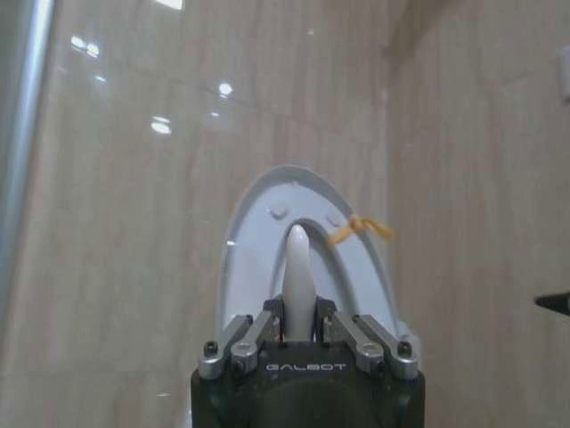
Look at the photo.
Please report the distance between the lens and point (310,96). Use cm. Use a full sentence. The image puts point (310,96) at a depth of 101.5 centimeters.
What depth does the camera see point (174,379) at? Use cm. Use a full sentence. The distance from the camera to point (174,379) is 74.2 centimeters.
Is point (521,87) at less than 30 centimeters from the camera? no
What's the distance to point (294,86) from the camera position? Use cm. Use a full sentence. The estimated depth of point (294,86) from the camera is 99.2 centimeters.
distance from camera to point (8,389)? Use cm. Use a full sentence. The range from the camera to point (8,389) is 61.8 centimeters.
How far is point (109,365) from me, looking through this camera? Use cm. Use a full sentence. The distance from the camera to point (109,365) is 69.1 centimeters.
